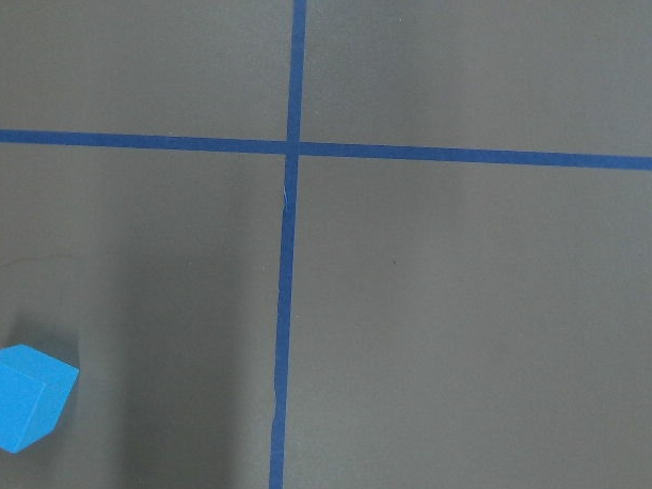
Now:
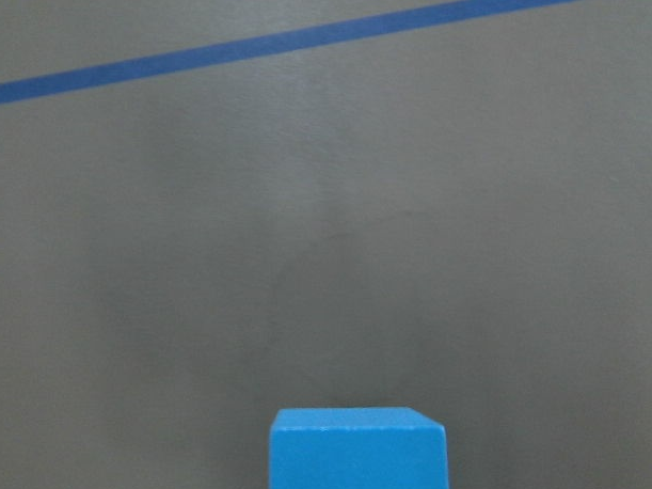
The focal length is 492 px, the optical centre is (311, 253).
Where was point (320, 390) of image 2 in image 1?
[1, 338]
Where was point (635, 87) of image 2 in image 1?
[223, 210]
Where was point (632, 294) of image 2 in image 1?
[178, 327]
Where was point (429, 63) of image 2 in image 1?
[110, 168]
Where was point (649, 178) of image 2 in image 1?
[211, 266]
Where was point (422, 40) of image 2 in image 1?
[110, 152]
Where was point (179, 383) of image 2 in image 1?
out of view
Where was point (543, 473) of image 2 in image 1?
[101, 405]
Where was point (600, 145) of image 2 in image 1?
[190, 240]
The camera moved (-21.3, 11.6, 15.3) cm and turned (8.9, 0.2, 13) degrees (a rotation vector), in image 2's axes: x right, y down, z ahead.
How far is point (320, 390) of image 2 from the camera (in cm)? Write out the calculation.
Same point in image 1: (1, 338)
Lens distortion: small
Corrected for the turn = (1, 338) rotated by (-8.9, -0.2, -13) degrees = (20, 492)
Disparity in x = 20 − 320 = -300 px
Pixels from centre = 20 − 311 = -291 px
Depth = (focal length × move right − pixels from centre × move ahead) ÷ disparity = (492 × (-21.3) − (-291) × 15.3) ÷ (-300) = (-10479.6 − (-4452.3)) ÷ (-300) = -6027.3 ÷ (-300) = 20.1 cm
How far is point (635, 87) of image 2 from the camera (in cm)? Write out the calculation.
Same point in image 1: (223, 210)
Lens distortion: small
Corrected for the turn = (223, 210) rotated by (-8.9, -0.2, -13) degrees = (222, 307)
Disparity in x = 222 − 635 = -413 px
Pixels from centre = 222 − 311 = -89 px
Depth = (focal length × move right − pixels from centre × move ahead) ÷ disparity = (492 × (-21.3) − (-89) × 15.3) ÷ (-413) = (-10479.6 − (-1361.7)) ÷ (-413) = -9117.9 ÷ (-413) = 22.1 cm
